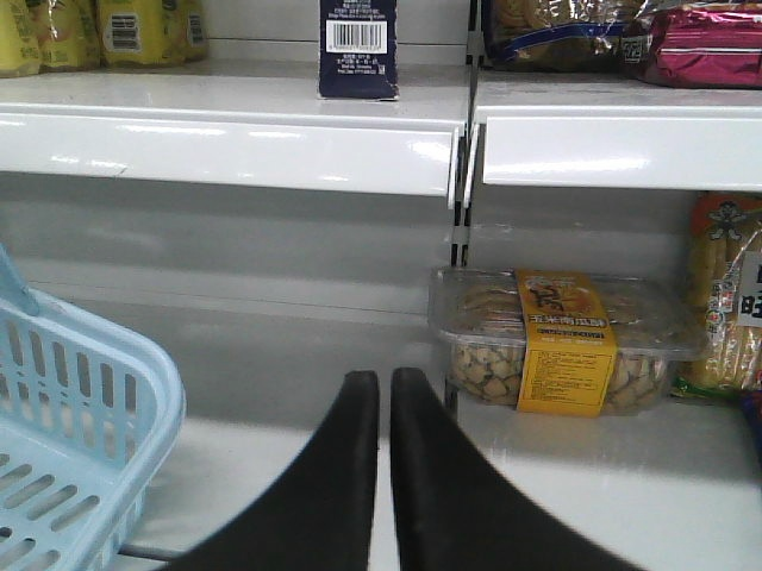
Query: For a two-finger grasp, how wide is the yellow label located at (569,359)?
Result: 7.1 cm.
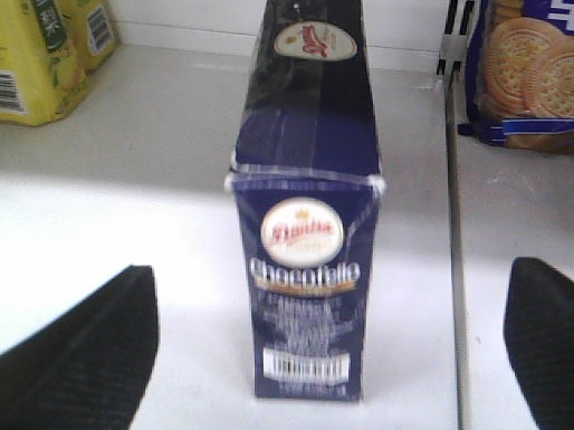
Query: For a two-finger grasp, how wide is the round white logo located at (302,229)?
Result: 2.4 cm.
